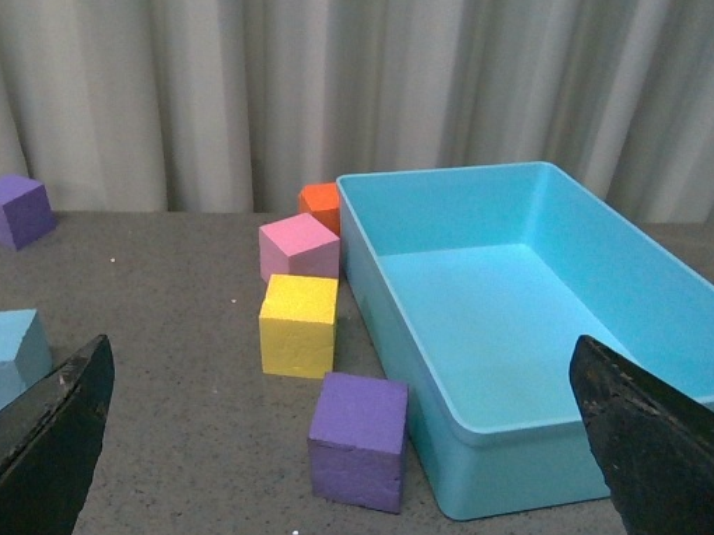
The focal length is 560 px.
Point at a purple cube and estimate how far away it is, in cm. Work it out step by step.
Location: (357, 432)
Opposite edges: (350, 503), (365, 378)
Size in pixels = sqrt((365 - 350)^2 + (503 - 378)^2) = 126 px
True size: about 8.0 cm
Distance from the camera = focal length * true size / size in pixels = 560 * 8.0 / 126 = 35.6 cm
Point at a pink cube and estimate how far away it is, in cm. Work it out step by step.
Location: (298, 245)
Opposite edges: (259, 248), (339, 244)
Size in pixels = sqrt((339 - 259)^2 + (248 - 244)^2) = 80 px
True size: about 7.9 cm
Distance from the camera = focal length * true size / size in pixels = 560 * 7.9 / 80 = 55.3 cm
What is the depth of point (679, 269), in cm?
42.8
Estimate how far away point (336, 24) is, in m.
0.616
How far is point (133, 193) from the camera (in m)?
0.706
